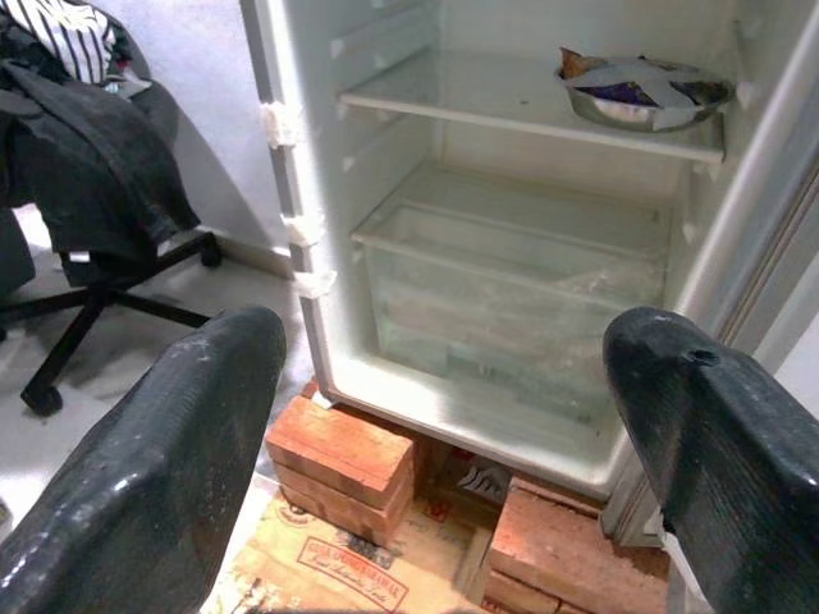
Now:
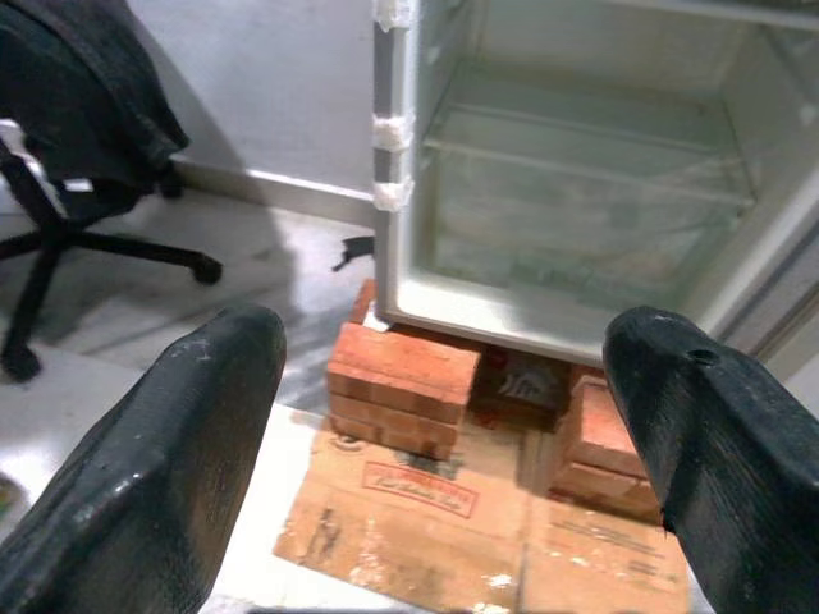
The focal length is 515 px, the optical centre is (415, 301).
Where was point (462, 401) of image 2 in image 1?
[381, 486]
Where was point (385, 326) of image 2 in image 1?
[329, 404]
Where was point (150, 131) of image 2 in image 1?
[154, 214]
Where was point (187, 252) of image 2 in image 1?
[200, 317]
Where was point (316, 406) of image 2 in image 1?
[278, 473]
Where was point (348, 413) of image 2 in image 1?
[293, 484]
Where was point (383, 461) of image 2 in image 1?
[324, 538]
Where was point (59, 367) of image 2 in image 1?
[76, 408]
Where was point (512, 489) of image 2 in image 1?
[445, 590]
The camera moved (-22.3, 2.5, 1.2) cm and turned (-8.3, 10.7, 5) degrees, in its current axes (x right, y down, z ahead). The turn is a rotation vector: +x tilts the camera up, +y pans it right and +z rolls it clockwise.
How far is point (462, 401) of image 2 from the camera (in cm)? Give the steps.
Match in image 1: (381, 486)
Lens distortion: small
With the camera's turn undone = (381, 486) rotated by (8.3, -10.7, -5) degrees = (299, 415)
Disparity in x = 299 − 462 = -163 px
Pixels from centre = 299 − 415 = -116 px
Depth = (focal length × move right − pixels from centre × move ahead) / disparity = (515 × (-22.3) − (-116) × 1.2) / (-163) = (-11484.5 − (-139.2)) / (-163) = -11345.3 / (-163) = 69.6 cm
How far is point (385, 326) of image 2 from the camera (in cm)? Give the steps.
Match in image 1: (329, 404)
Lens distortion: small
With the camera's turn undone = (329, 404) rotated by (8.3, -10.7, -5) degrees = (235, 343)
Disparity in x = 235 − 385 = -150 px
Pixels from centre = 235 − 415 = -180 px
Depth = (focal length × move right − pixels from centre × move ahead) / disparity = (515 × (-22.3) − (-180) × 1.2) / (-150) = (-11484.5 − (-216)) / (-150) = -11268.5 / (-150) = 75.1 cm
